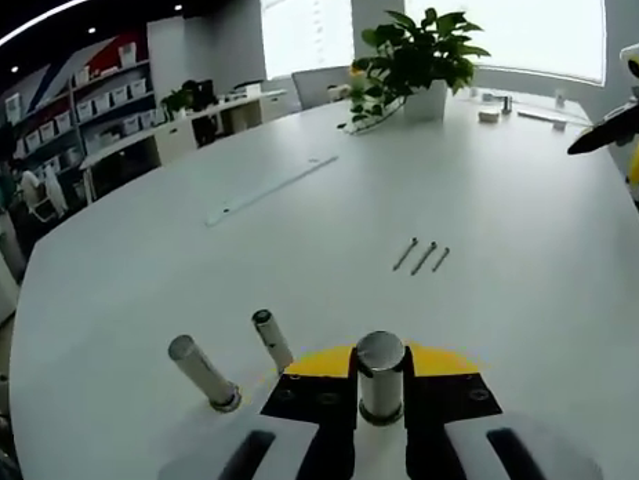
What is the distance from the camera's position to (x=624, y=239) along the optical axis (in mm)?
214

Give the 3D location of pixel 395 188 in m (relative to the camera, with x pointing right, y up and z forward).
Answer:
(0.113, 0.078, 0.424)

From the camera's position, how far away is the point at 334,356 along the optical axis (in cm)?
10.8

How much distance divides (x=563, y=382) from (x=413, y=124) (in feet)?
2.51

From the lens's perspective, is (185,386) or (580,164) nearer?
(185,386)

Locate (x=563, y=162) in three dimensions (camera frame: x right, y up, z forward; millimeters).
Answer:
(488, 155, 424)

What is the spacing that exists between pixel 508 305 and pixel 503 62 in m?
2.48

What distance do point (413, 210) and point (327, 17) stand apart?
3.43 meters

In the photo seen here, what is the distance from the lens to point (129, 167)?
126.61 inches

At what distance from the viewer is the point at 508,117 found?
2.503 ft

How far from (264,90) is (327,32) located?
1470 millimetres

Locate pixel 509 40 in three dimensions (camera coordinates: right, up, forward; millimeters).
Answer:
(1443, 1603, 1553)

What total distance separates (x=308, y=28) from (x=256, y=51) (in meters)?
1.20

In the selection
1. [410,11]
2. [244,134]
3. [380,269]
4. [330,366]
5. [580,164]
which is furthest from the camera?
[410,11]

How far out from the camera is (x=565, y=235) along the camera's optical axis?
0.26 meters

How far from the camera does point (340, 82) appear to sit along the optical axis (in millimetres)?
1654

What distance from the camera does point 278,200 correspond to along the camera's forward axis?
1.497ft

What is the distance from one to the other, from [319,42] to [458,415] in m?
3.75

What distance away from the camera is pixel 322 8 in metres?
2.66

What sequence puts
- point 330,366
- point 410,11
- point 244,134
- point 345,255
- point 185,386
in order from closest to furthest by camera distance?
point 330,366
point 185,386
point 345,255
point 244,134
point 410,11

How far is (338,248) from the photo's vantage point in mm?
322

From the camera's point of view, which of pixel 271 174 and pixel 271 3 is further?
pixel 271 3

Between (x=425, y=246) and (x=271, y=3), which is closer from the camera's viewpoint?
(x=425, y=246)
